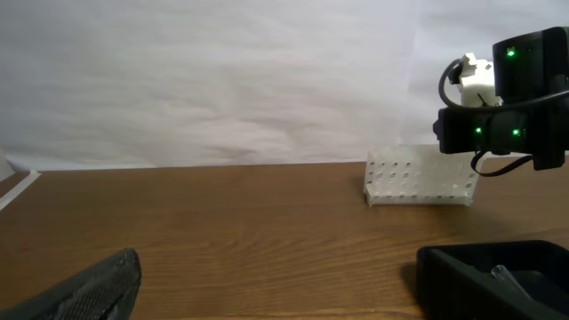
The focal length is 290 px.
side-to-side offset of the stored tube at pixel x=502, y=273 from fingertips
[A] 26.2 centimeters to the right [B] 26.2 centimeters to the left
[A] 26.2 centimeters to the right

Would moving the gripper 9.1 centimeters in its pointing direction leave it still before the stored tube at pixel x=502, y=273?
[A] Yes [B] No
[A] Yes

